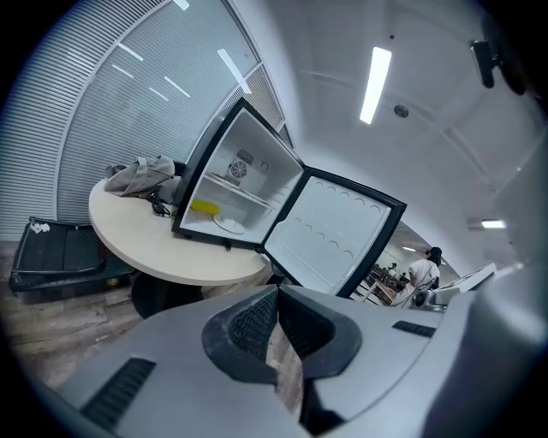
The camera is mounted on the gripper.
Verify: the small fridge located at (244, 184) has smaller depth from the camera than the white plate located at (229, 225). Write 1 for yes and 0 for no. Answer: 0
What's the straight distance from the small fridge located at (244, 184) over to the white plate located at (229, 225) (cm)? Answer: 22.9 cm
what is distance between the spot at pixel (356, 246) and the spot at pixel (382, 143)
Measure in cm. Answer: 314.6 cm
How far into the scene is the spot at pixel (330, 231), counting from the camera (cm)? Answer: 44.2 cm
